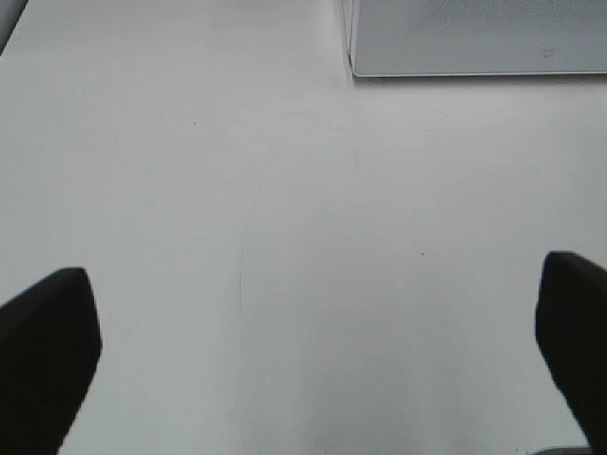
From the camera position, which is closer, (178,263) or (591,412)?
(591,412)

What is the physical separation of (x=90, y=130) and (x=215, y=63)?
0.450 ft

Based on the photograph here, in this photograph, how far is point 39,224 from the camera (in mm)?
444

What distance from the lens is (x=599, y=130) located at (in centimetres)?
49.5

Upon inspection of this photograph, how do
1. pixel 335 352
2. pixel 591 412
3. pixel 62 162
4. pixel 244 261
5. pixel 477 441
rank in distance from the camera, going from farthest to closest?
pixel 62 162
pixel 244 261
pixel 335 352
pixel 477 441
pixel 591 412

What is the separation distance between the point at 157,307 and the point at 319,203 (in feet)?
0.475

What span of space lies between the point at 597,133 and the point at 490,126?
9.3 cm

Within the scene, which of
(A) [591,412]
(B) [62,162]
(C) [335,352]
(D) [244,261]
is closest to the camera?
(A) [591,412]

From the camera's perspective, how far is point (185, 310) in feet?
1.313

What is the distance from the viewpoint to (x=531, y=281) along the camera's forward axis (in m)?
0.410

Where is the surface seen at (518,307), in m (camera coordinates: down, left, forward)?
(0.056, -0.150, 0.399)

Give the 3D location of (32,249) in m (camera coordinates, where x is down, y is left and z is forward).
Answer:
(0.015, 0.200, 0.431)

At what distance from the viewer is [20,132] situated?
50.3 cm

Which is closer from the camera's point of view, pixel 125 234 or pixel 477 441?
pixel 477 441

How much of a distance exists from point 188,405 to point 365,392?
11.0 centimetres

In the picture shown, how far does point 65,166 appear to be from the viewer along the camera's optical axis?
1.567 feet

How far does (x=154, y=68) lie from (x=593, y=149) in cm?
41.3

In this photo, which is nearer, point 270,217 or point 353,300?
point 353,300

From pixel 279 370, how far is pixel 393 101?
0.902ft

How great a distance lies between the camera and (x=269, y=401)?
1.191 ft

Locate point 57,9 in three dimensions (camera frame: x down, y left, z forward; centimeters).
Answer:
(-23.7, 26.6, 61.1)

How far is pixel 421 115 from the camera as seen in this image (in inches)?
20.07

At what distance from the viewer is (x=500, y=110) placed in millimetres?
511
